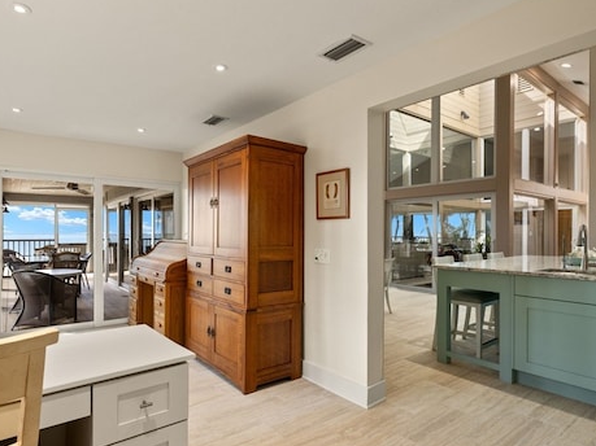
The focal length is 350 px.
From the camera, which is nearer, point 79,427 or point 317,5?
point 79,427

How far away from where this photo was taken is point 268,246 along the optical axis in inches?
120

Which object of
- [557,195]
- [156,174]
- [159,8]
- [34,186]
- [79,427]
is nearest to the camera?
[79,427]

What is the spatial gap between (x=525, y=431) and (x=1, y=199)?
569 centimetres

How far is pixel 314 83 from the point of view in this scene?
10.2 ft

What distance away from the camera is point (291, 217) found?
3249mm

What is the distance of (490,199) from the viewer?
6.96 meters

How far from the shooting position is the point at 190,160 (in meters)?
3.60

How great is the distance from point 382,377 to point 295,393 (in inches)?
28.4

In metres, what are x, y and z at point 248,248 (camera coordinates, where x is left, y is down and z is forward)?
(0.43, 0.22, 2.89)

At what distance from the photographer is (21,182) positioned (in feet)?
13.5

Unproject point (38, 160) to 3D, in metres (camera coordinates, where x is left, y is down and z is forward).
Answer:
(3.34, -0.81, 4.12)

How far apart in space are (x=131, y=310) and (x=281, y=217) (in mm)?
2766

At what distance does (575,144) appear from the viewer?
8458mm

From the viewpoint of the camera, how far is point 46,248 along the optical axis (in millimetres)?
4456

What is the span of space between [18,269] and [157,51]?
3.64 meters

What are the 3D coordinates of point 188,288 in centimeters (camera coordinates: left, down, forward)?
(121, 72, 368)

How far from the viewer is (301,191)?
335cm

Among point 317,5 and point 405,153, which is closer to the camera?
point 317,5

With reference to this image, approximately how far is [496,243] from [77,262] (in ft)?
22.8

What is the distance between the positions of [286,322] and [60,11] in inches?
109

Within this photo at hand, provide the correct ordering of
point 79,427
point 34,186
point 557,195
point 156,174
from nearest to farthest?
point 79,427
point 34,186
point 156,174
point 557,195

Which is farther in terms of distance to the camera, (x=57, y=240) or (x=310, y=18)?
(x=57, y=240)
